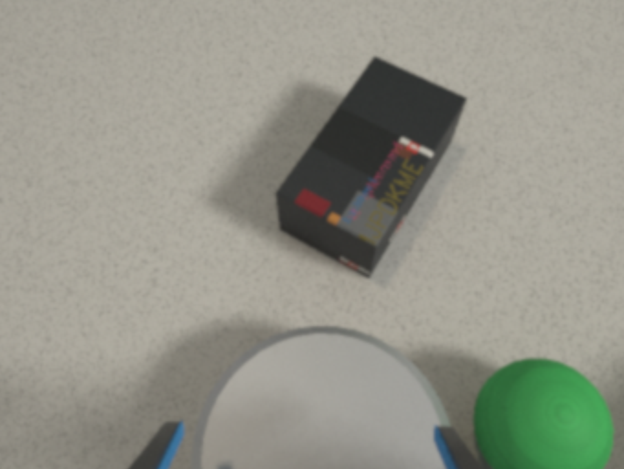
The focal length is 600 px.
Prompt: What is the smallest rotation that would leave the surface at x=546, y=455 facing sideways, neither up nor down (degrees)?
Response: About 53 deg.

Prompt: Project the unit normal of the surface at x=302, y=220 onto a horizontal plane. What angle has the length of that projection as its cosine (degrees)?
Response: About 0 deg.

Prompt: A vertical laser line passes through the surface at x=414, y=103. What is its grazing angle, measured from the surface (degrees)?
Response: About 90 deg.

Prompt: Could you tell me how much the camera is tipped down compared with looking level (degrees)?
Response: About 64 deg.

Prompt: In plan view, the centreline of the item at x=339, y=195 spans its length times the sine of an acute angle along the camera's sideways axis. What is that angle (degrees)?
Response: About 31 deg.

